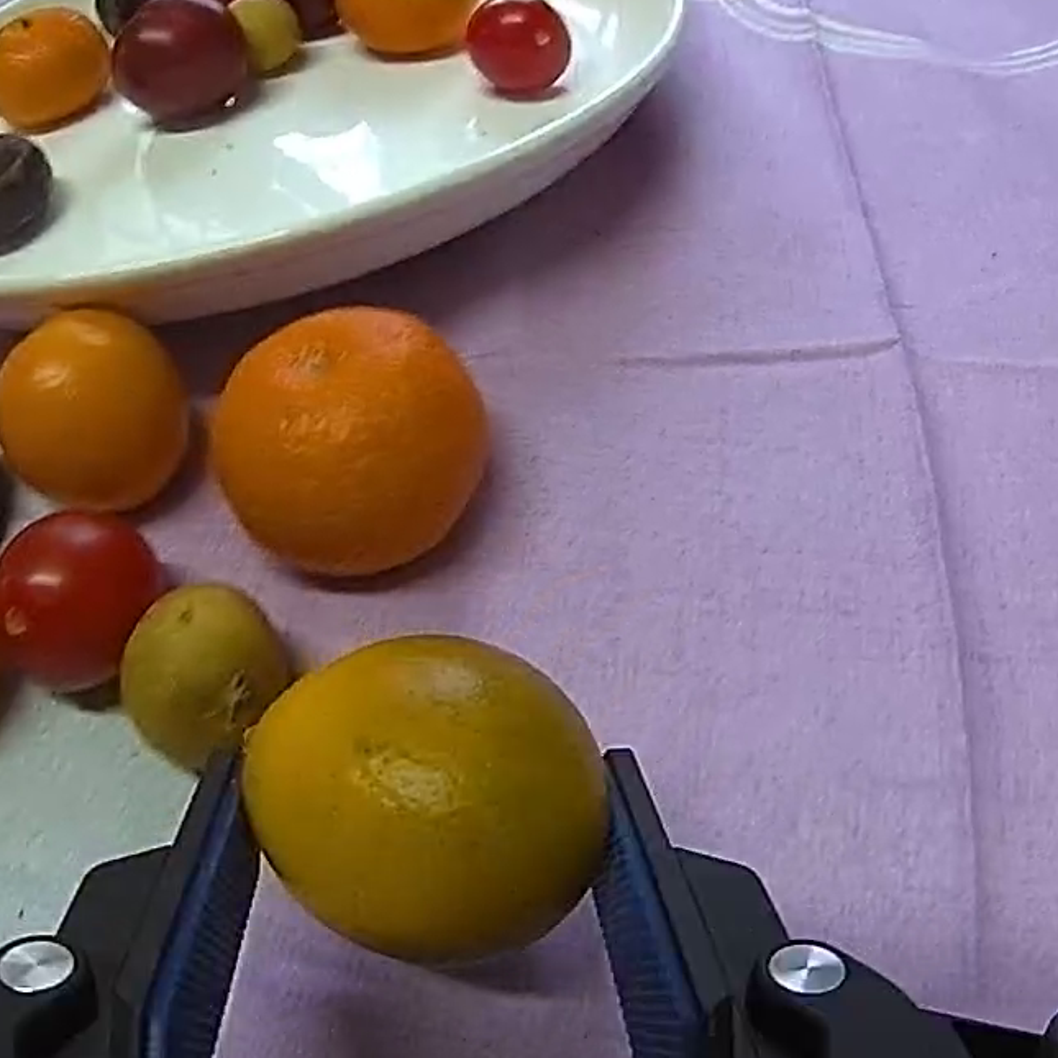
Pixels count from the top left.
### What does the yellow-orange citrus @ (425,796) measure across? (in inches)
1.5

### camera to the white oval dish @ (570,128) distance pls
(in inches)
7.5

